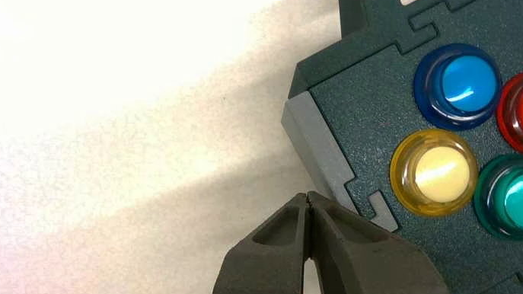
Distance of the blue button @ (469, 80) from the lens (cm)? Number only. 11.7
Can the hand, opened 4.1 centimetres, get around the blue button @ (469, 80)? Yes.
